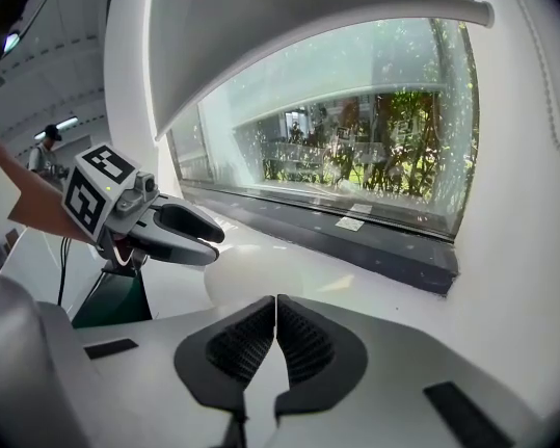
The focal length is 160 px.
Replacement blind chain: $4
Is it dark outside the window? No, it's daylight.
Range to the wide pane at column 355, row 148? 0.328 m.
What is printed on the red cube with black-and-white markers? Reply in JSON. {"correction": "The cube with markers is white, not red", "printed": "black-and-white square marker patterns"}
At what distance from the camera does the point at column 355, row 272 appear? 0.236 m.
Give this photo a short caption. Two grippers beside a sunny window
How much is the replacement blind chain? $4
